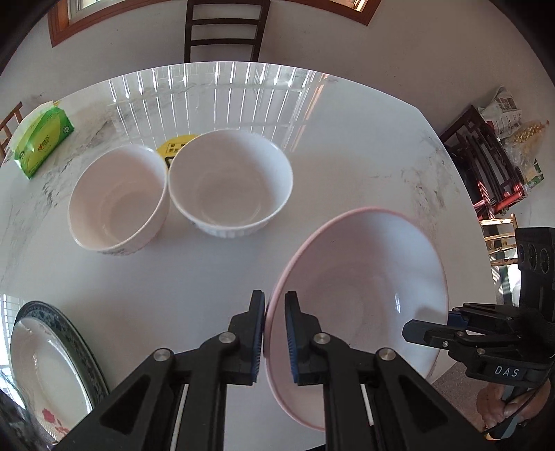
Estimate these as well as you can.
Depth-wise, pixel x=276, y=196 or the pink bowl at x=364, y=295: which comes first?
The nearer one is the pink bowl at x=364, y=295.

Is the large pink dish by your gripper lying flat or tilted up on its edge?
tilted up on its edge

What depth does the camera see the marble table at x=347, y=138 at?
It's 33.1 centimeters away.

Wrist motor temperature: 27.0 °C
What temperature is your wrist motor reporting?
My wrist motor is reporting 27.0 °C.

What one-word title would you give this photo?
Dishes

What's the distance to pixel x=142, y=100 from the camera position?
27.4 centimeters, roughly.

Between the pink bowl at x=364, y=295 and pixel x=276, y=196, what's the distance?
About 13.0 centimeters apart.

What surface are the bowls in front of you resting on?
They are resting on a white table with a marble-like pattern.

